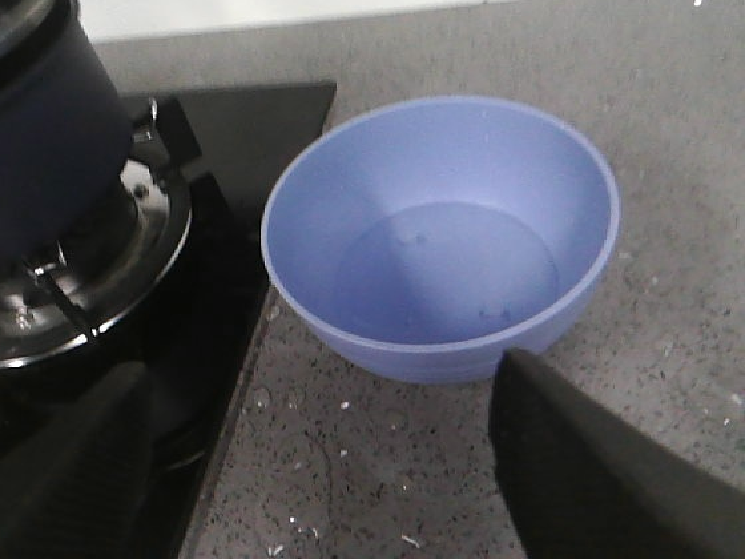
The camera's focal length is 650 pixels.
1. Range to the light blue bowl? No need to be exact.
34 cm.
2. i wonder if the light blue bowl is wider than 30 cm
No.
